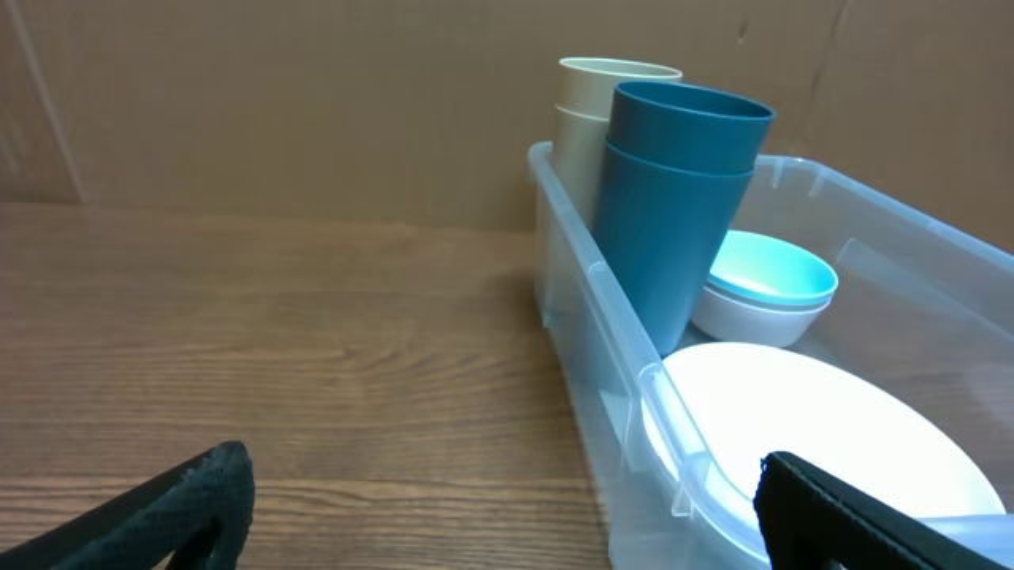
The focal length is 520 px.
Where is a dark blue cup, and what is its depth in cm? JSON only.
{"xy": [691, 127], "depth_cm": 25.8}
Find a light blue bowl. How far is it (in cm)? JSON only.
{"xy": [766, 269], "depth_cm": 46.7}
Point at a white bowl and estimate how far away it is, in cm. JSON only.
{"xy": [737, 322], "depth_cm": 40.4}
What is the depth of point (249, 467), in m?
0.09
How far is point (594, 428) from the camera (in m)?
0.31
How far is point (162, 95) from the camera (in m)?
0.53
